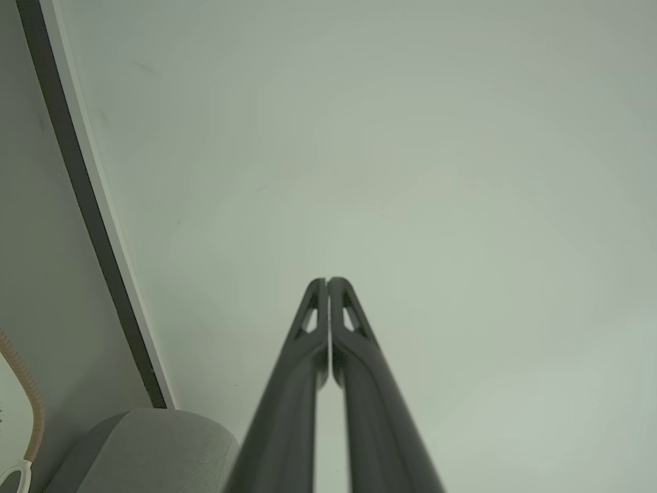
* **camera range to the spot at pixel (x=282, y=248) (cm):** 69.6
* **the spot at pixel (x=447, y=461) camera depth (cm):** 101.6
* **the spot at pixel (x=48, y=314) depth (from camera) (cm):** 57.9
